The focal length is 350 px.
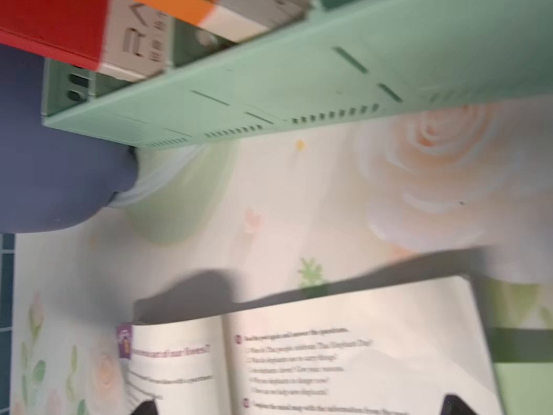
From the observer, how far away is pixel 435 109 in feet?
0.567

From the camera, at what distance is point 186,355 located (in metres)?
0.234

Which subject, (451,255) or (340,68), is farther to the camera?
(451,255)

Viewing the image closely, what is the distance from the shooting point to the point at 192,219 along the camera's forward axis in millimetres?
289

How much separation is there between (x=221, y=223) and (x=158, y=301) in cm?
10.1

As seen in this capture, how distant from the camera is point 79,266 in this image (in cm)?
42.0

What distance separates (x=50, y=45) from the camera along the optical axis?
0.168 m

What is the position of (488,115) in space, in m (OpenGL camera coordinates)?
(0.096, 0.039, -0.157)

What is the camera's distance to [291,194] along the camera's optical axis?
8.90 inches

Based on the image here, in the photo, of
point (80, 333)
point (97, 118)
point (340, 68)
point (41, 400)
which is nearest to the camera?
point (340, 68)

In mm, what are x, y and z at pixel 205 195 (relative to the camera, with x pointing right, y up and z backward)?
(-56, 9, -281)

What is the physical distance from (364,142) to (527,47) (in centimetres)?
9.2

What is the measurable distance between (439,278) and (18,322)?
0.616m

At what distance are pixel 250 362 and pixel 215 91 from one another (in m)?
0.163

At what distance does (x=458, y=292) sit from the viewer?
161mm

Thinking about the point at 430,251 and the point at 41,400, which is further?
the point at 41,400

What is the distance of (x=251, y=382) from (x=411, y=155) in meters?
0.168

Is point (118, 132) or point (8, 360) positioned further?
point (8, 360)

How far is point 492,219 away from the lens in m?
0.154

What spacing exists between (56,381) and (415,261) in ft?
1.520

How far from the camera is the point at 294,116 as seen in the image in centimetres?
19.9

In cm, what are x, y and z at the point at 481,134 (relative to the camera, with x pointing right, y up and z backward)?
(9.4, 3.1, -15.9)

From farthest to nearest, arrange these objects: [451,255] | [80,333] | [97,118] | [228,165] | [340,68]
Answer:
1. [80,333]
2. [228,165]
3. [97,118]
4. [451,255]
5. [340,68]
